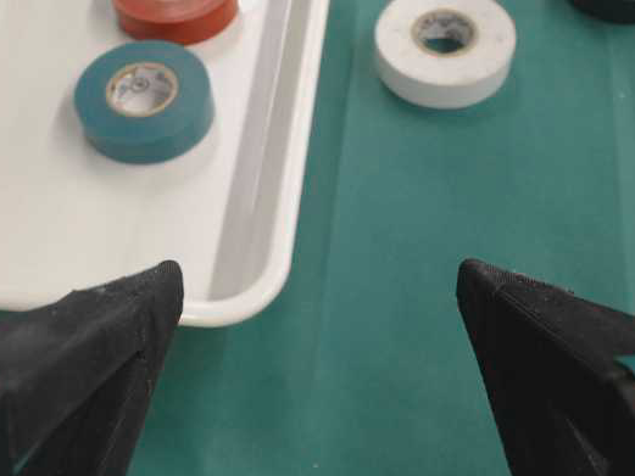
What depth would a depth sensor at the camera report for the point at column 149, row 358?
Roughly 14.5 cm.

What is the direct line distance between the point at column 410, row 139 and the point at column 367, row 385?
Roughly 13.9 cm.

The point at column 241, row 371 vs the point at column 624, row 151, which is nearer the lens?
The point at column 241, row 371.

